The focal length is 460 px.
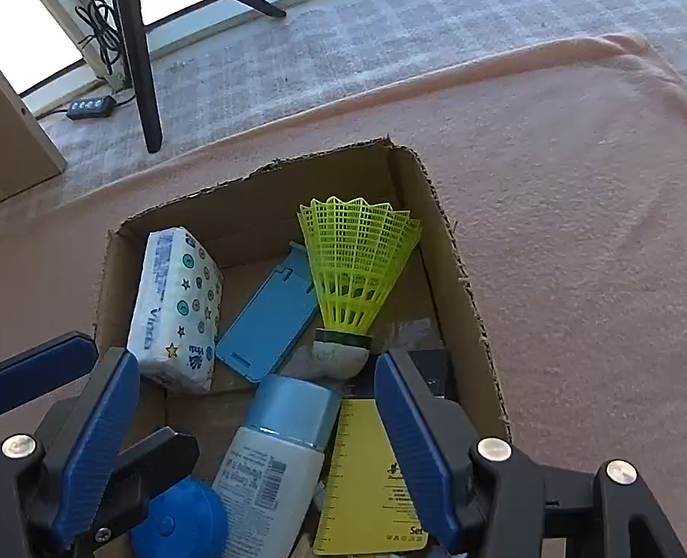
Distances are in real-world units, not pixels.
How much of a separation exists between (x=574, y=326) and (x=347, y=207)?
0.133m

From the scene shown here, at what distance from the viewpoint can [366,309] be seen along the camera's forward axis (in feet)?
0.699

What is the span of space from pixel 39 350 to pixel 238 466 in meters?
0.100

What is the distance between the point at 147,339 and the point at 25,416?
0.166m

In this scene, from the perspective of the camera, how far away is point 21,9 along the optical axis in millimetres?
359

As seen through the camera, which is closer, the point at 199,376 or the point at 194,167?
the point at 199,376

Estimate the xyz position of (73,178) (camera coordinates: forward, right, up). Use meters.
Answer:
(0.374, -0.252, 0.093)

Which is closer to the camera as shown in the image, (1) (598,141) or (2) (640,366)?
(2) (640,366)

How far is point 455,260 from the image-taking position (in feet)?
0.598

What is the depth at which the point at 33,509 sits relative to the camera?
0.189ft

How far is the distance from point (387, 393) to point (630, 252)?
0.196m

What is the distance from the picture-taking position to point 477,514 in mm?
70

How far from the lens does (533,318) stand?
8.94 inches

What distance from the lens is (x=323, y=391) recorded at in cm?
20.5

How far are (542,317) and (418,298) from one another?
6.8 cm

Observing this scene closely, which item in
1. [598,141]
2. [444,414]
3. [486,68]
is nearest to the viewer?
[444,414]

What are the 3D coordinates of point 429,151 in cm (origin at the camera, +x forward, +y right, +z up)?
(29.0, 5.8, 8.1)

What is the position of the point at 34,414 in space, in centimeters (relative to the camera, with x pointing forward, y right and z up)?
(26.3, -21.1, -10.2)

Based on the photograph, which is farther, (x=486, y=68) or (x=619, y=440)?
(x=486, y=68)

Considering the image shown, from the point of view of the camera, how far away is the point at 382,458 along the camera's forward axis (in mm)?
194

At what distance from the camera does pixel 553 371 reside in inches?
8.38

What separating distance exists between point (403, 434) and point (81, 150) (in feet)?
1.409

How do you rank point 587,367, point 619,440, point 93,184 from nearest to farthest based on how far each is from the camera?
point 619,440
point 587,367
point 93,184
